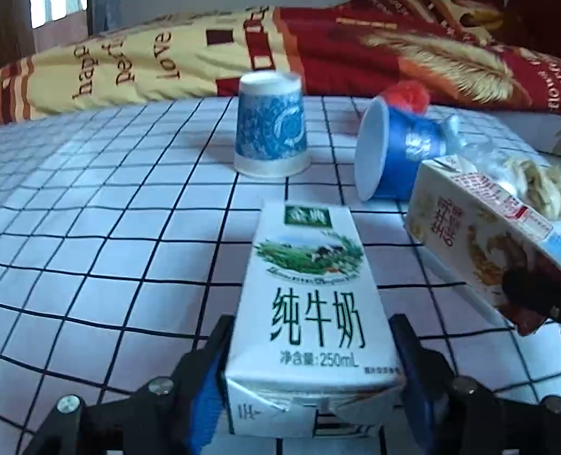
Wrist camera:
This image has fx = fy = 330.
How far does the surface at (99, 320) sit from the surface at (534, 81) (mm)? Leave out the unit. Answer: 762
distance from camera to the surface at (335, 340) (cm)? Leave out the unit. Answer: 10
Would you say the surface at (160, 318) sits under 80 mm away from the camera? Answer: no
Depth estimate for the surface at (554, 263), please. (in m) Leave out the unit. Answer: 0.11
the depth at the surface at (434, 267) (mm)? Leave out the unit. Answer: 200
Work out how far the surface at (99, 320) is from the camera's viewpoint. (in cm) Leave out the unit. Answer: 17
